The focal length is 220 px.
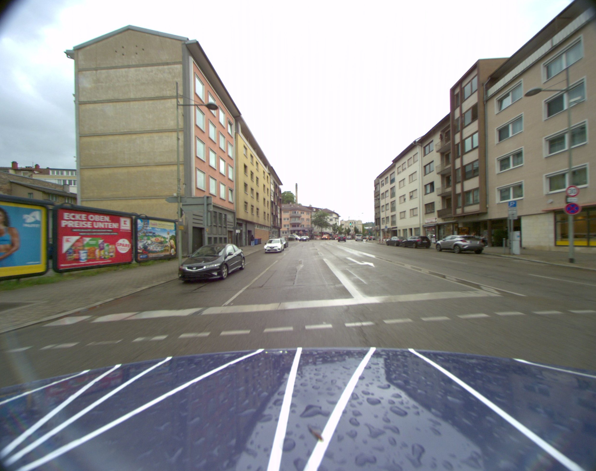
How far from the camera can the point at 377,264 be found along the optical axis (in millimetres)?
11434

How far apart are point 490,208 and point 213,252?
25498 millimetres

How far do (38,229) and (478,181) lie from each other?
32.2 metres

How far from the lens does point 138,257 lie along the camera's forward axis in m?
13.0

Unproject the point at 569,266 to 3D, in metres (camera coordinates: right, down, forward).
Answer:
(13.00, 1.50, 10.23)

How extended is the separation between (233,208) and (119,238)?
16.5 metres

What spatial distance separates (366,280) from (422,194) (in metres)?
31.7

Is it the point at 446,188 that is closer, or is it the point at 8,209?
the point at 8,209

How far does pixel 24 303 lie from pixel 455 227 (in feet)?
113

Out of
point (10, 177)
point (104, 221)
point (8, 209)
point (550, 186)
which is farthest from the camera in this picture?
point (10, 177)

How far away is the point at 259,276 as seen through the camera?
989 centimetres

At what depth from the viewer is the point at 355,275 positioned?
28.6 ft

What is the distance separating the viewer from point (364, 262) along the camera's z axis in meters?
12.6

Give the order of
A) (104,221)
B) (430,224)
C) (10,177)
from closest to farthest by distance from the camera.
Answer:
(104,221)
(430,224)
(10,177)

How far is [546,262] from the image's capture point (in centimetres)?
1173

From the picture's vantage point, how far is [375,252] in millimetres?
19523

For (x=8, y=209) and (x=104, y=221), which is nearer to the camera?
(x=8, y=209)

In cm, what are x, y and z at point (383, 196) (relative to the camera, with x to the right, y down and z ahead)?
(2015, -905, 5097)

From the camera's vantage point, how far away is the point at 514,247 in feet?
49.2

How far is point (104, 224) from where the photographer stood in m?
10.9

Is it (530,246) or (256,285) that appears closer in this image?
(256,285)

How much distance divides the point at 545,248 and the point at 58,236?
97.4ft

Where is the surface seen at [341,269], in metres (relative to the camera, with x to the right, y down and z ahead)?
(2.13, 1.66, 10.60)
